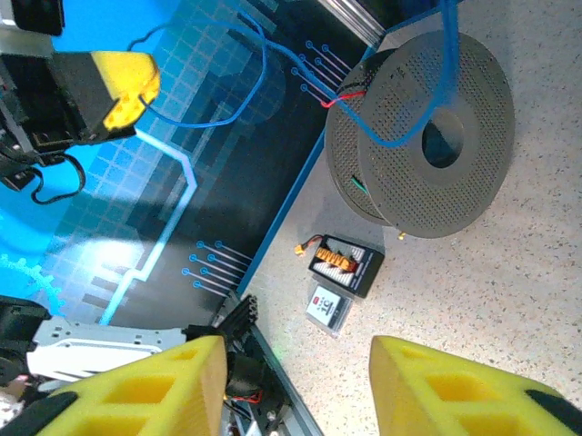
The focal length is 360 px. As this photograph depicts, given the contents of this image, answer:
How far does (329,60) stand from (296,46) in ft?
0.30

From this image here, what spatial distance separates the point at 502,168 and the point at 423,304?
0.17m

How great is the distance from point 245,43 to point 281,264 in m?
0.49

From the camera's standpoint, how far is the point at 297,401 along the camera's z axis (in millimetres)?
504

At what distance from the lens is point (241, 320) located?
0.72 meters

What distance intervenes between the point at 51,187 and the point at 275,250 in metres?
0.47

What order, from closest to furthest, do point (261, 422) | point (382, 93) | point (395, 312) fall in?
point (382, 93)
point (395, 312)
point (261, 422)

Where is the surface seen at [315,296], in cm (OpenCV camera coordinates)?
(3.6, 11.9, 56.5)

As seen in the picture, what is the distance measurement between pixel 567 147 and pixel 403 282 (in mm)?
223

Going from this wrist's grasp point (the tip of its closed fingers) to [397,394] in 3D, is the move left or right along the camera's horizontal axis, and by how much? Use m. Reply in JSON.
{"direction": "right", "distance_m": 0.020}

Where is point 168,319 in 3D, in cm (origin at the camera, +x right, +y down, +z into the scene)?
(-29.5, 23.3, 84.5)

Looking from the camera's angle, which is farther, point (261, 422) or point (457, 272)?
point (261, 422)

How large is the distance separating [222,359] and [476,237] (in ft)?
1.21

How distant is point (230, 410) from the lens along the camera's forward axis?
0.62m

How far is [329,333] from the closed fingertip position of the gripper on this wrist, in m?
0.44

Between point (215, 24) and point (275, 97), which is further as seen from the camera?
point (275, 97)

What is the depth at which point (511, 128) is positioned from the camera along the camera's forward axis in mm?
381

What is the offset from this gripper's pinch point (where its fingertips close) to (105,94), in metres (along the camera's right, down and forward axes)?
(-0.136, -0.126, 0.160)

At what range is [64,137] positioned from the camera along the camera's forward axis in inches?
10.77

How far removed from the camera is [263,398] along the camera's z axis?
0.55 meters

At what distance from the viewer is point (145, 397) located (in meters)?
0.07

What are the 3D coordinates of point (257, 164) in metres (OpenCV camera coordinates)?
(-0.082, -0.135, 0.847)

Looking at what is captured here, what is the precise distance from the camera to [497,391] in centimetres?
6.3

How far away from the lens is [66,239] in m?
0.73

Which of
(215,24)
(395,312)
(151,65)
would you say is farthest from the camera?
(215,24)

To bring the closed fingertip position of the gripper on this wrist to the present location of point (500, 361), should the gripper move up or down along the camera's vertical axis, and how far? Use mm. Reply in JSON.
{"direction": "down", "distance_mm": 89}

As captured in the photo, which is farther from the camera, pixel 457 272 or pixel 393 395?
pixel 457 272
